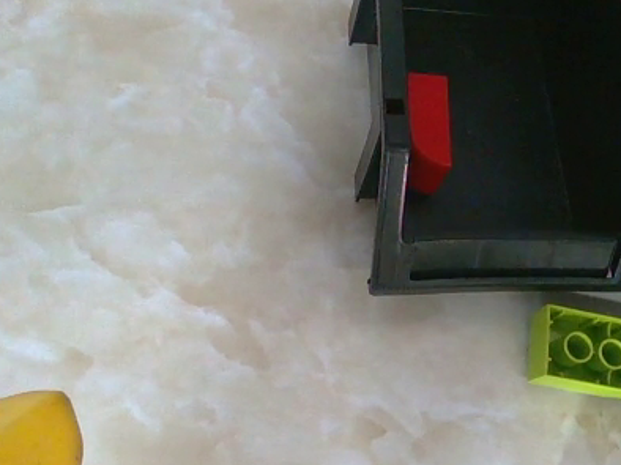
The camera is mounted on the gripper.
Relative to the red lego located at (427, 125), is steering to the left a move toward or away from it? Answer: Away from.
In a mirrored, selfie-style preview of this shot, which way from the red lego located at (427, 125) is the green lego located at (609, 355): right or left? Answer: Left.
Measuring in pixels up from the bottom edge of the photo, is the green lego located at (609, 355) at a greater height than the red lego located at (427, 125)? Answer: No.
